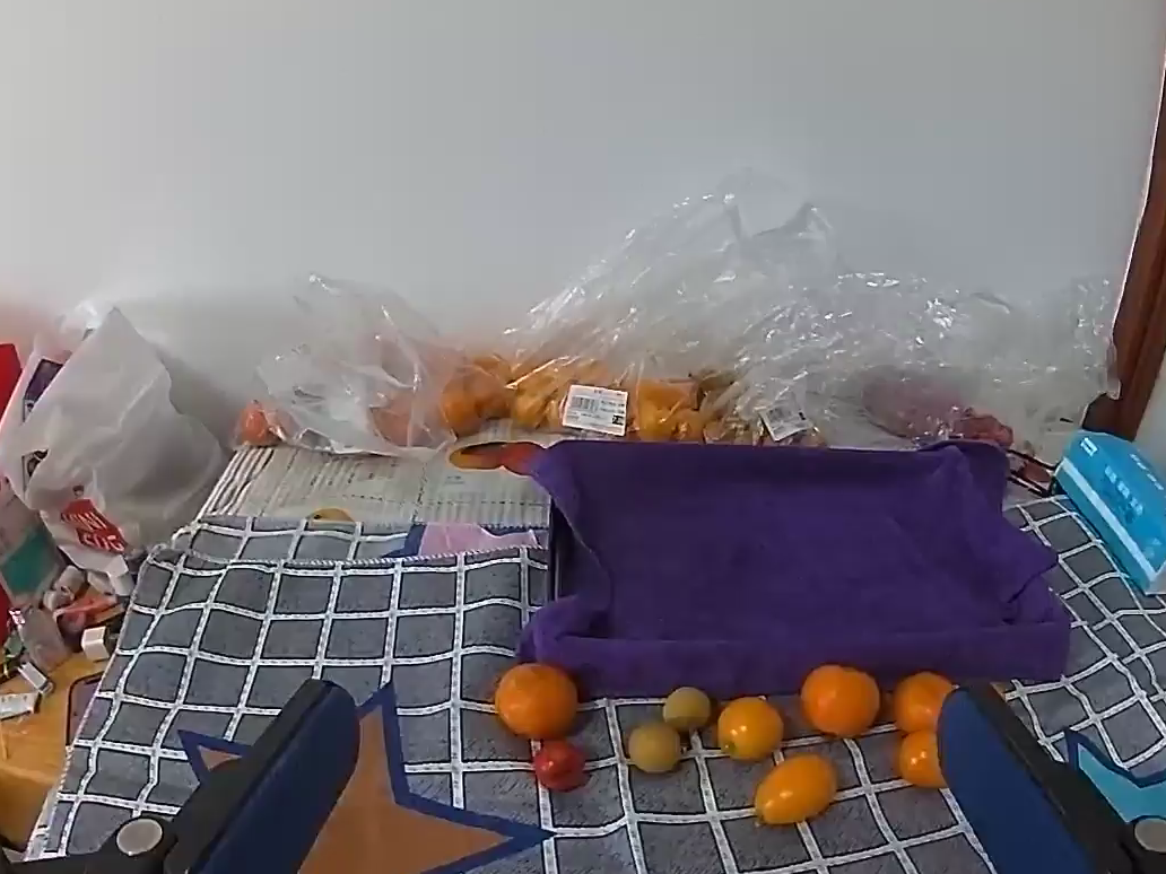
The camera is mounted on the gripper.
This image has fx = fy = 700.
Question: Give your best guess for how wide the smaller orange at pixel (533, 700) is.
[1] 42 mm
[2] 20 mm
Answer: [1] 42 mm

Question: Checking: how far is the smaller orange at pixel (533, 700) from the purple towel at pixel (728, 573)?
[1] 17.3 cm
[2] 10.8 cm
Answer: [1] 17.3 cm

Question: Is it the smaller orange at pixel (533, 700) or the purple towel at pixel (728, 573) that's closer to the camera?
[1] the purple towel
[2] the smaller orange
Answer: [2] the smaller orange

